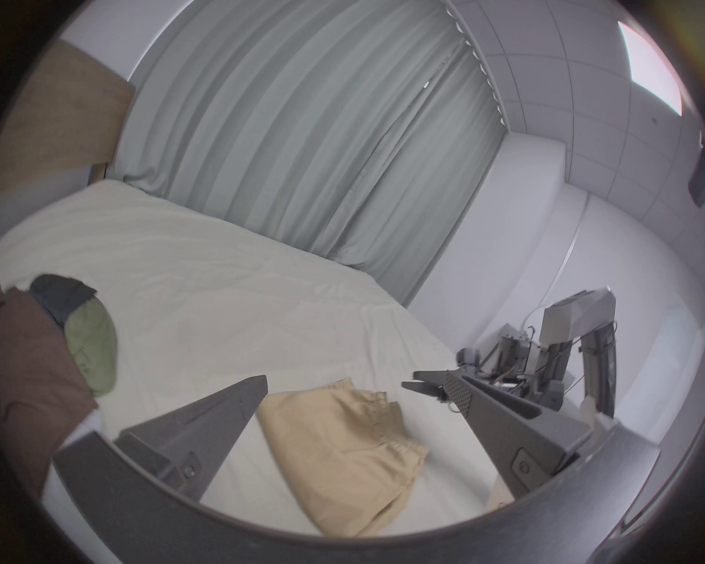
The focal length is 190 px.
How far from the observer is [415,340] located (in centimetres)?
88.4

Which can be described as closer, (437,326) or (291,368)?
(291,368)

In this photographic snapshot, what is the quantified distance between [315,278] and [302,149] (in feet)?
2.484

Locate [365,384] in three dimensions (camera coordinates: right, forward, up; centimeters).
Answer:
(3.3, 43.9, -25.3)

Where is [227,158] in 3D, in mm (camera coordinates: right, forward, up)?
(-649, 768, 643)

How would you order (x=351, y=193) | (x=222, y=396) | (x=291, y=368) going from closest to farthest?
(x=222, y=396) → (x=291, y=368) → (x=351, y=193)

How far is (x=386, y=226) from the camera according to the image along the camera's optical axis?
1.527 m

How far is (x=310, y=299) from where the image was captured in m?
0.707

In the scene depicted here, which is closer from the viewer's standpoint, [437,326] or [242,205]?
[242,205]

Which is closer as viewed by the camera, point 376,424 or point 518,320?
point 376,424

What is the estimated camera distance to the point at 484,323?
74.22 inches

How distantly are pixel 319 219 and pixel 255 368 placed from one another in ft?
3.720

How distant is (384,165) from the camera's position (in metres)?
1.194

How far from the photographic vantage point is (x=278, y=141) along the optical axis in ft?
2.810

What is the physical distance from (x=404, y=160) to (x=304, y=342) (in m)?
1.421

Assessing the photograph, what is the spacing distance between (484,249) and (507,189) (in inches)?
30.84

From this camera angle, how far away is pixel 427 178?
144.4 centimetres

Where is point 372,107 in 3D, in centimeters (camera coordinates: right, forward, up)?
(13.5, 96.4, 113.6)

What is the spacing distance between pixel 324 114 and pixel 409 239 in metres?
1.248

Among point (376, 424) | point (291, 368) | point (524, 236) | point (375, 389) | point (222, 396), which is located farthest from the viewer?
point (524, 236)

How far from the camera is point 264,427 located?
0.230m

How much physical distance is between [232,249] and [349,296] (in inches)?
22.88

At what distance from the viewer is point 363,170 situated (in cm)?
117.7
